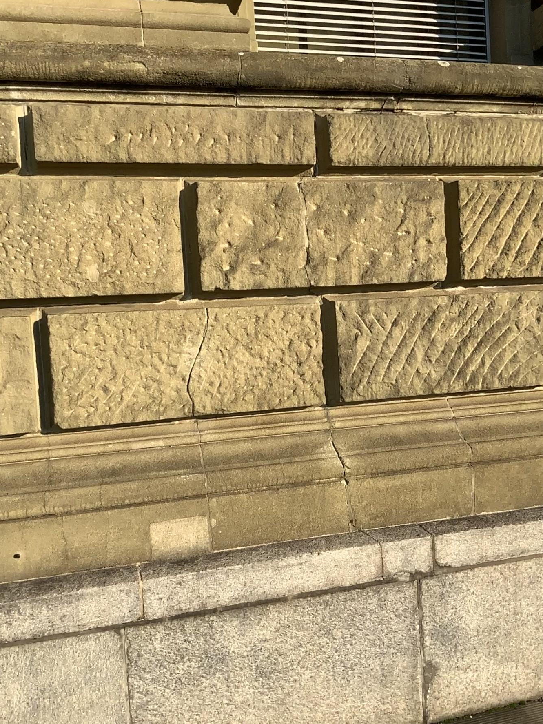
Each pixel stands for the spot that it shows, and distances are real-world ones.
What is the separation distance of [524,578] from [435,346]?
106 cm

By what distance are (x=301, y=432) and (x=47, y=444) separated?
1.02m

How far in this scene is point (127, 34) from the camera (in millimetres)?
2577

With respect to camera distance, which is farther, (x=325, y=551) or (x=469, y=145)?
(x=469, y=145)

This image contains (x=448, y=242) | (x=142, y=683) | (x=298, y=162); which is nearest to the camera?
(x=142, y=683)

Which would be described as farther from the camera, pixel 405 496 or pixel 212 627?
pixel 405 496

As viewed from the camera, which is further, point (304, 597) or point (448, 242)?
point (448, 242)

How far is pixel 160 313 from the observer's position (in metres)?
2.57

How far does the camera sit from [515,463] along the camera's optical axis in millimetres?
2906

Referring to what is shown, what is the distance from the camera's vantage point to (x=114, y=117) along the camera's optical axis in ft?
8.17

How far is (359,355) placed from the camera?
284 cm

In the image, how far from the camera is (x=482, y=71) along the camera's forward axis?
9.36 feet

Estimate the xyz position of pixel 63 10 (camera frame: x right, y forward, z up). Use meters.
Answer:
(-0.83, 2.58, 1.40)

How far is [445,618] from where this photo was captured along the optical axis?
2672 millimetres

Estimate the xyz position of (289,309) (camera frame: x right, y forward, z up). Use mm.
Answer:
(74, 2718, 218)

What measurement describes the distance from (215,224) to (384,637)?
1.79 meters

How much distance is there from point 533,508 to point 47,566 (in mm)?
2066

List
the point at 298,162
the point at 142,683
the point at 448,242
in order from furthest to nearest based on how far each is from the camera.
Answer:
the point at 448,242 → the point at 298,162 → the point at 142,683

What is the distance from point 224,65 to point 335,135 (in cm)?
53

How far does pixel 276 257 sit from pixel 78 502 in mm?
1236

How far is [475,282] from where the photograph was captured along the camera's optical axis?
9.57 feet

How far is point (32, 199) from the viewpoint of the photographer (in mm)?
2432

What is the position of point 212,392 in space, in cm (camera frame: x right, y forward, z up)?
(-24, 266, -12)
